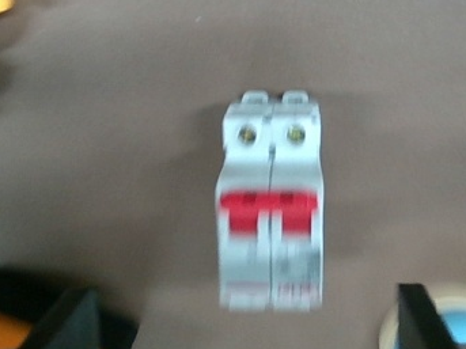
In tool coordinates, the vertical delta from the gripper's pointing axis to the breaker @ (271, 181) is 1.3 in up.
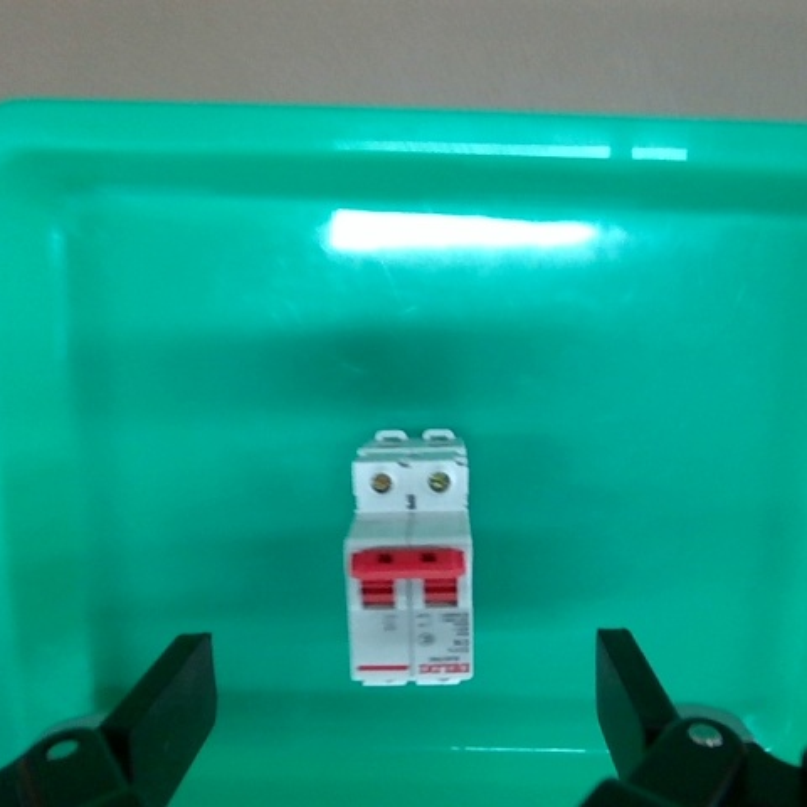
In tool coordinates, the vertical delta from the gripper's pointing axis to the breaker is 0.7 in up.
